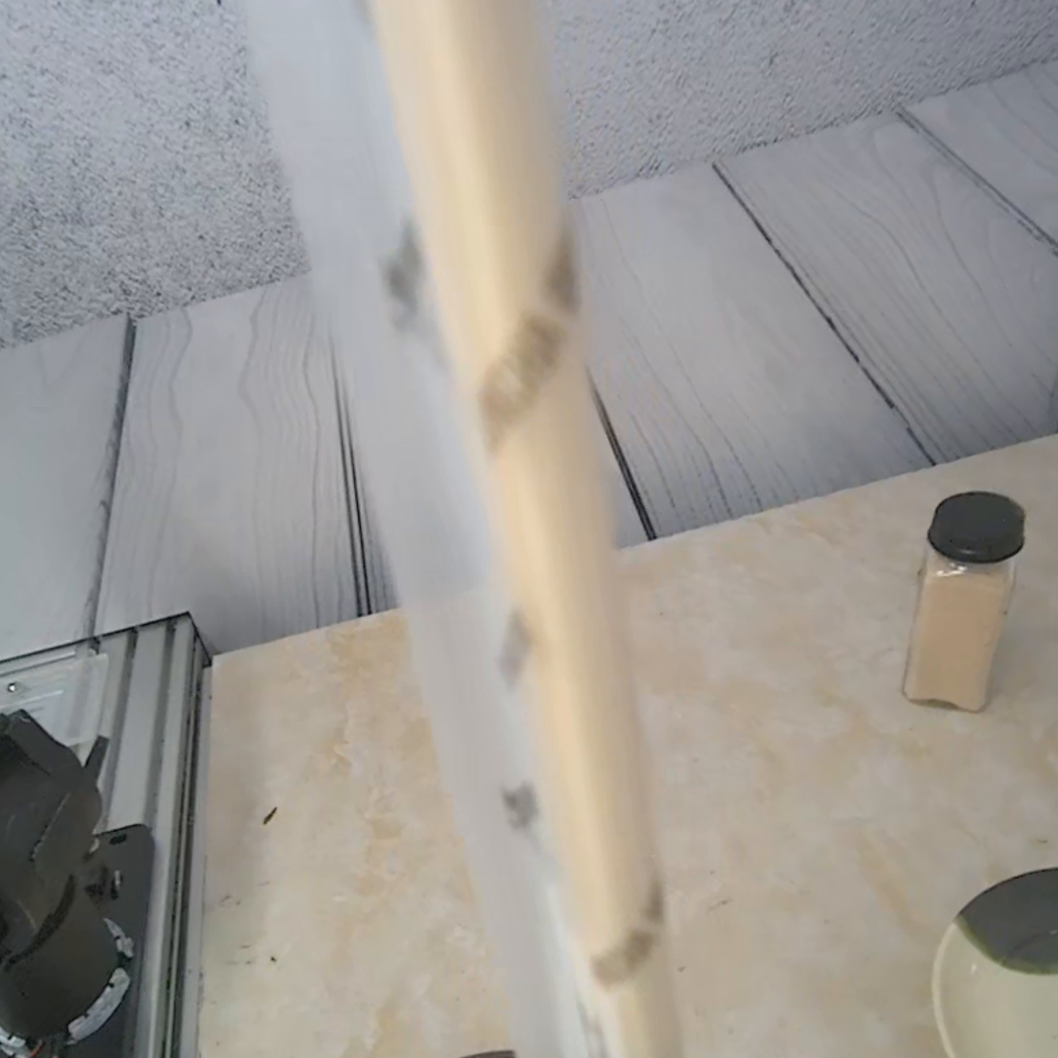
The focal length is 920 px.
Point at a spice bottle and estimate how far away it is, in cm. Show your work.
Pixel: (963, 603)
Edge pixels: (947, 704), (983, 492)
Apparent span = √((983 − 947)² + (704 − 492)²) = 215 px
Physical span ≈ 11.0 cm
Depth = focal length × physical span ÷ apparent span = 920 × 11.0 ÷ 215 = 47.1 cm
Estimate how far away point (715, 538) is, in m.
0.65
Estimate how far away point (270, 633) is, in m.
0.70
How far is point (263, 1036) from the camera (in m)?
0.43
